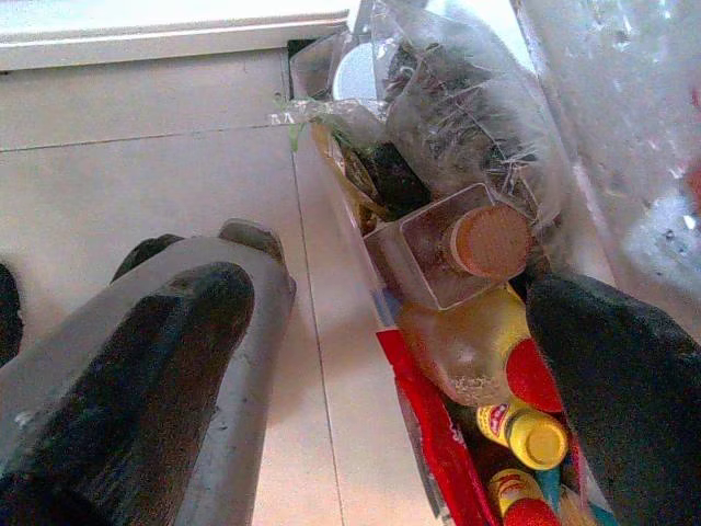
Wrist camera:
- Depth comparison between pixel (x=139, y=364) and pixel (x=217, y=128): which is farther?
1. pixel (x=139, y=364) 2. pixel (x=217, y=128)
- 2
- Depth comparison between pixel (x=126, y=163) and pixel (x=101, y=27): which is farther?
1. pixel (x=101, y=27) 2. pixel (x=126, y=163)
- 2
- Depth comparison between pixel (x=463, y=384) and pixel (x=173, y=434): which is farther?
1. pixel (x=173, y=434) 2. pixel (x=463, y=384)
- 2
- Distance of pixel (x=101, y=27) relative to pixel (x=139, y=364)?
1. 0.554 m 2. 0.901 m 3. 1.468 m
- 1
